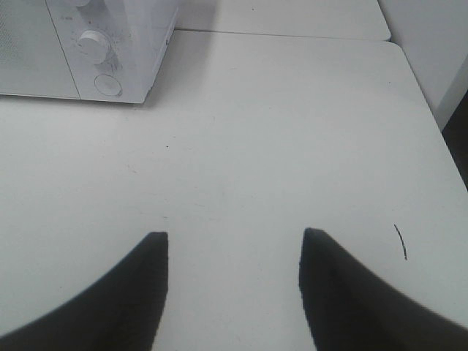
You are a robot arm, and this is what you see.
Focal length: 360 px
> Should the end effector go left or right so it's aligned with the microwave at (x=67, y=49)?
Left
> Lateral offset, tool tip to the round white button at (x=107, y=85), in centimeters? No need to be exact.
16 cm left
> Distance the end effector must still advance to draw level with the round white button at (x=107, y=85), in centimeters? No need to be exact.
Approximately 41 cm
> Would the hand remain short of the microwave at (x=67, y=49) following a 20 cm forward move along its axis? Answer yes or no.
Yes
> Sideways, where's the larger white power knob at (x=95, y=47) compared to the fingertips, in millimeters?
159 mm left
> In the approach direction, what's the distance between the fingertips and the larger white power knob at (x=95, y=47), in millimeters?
Approximately 365 mm
